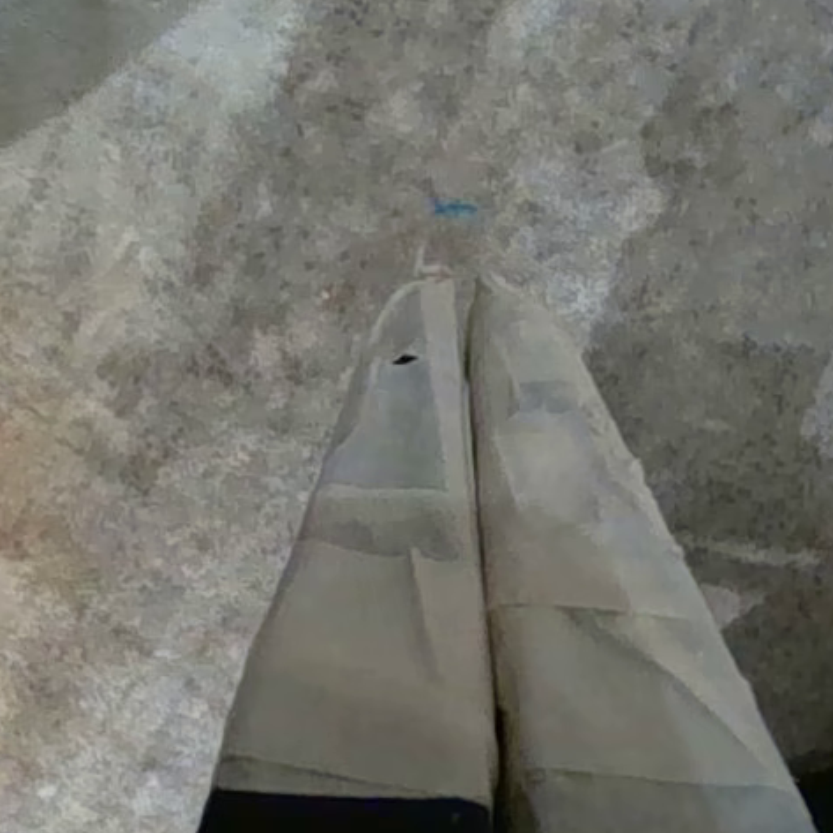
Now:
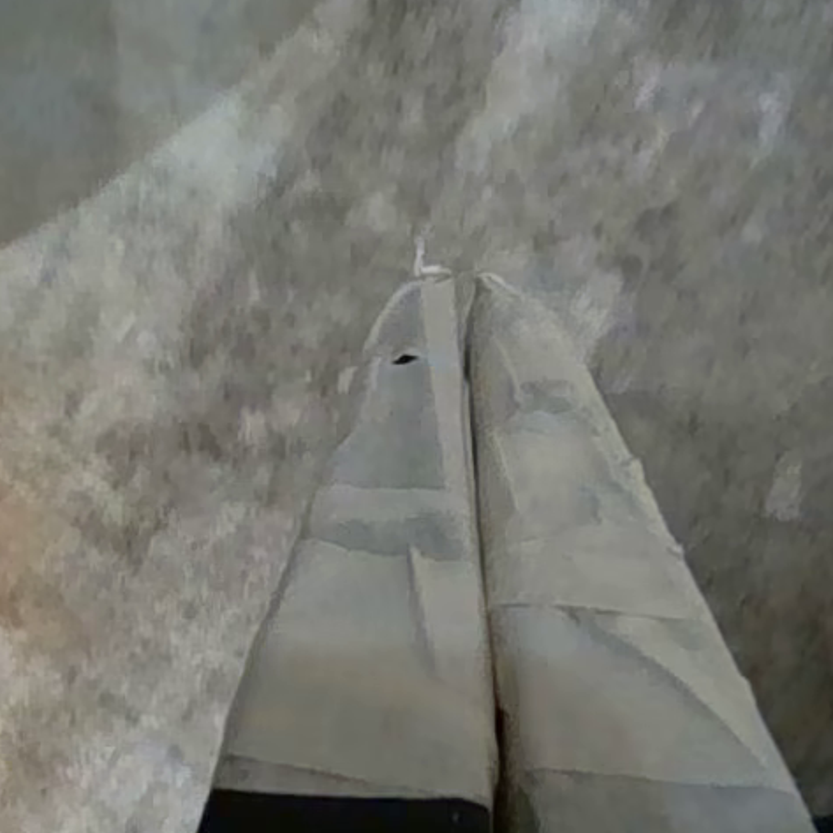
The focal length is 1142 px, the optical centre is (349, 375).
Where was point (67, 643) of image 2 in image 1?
[76, 575]
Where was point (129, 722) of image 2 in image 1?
[143, 655]
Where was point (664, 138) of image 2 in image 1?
[726, 23]
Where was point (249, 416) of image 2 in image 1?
[261, 338]
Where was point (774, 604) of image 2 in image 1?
[826, 536]
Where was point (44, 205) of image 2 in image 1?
[31, 108]
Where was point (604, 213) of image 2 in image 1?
[655, 112]
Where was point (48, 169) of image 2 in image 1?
[33, 68]
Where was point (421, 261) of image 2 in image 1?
[449, 167]
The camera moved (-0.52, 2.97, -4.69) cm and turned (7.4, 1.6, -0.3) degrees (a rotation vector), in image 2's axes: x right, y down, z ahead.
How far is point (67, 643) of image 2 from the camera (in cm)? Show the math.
In image 1: (76, 575)
Lens distortion: small
With the camera's turn undone = (76, 575) rotated by (-7.4, -1.6, 0.3) degrees = (31, 732)
Shift in y = 732 - 643 = 89 px
Pixels from centre = 732 - 375 = 357 px
Depth = (focal length · move down - pixels from centre · move ahead) / shift = (1142 · 2.97 - 357 · (-4.69)) / 89 = (3391.74 - (-1674.33)) / 89 = 5066.07 / 89 = 56.9 cm
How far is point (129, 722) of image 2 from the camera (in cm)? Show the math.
In image 1: (143, 655)
Lens distortion: small
With the camera's turn undone = (143, 655) rotated by (-7.4, -1.6, 0.3) degrees = (99, 818)
Shift in y = 818 - 722 = 96 px
Pixels from centre = 818 - 375 = 443 px
Depth = (focal length · move down - pixels from centre · move ahead) / shift = (1142 · 2.97 - 443 · (-4.69)) / 96 = (3391.74 - (-2077.67)) / 96 = 5469.41 / 96 = 57.0 cm
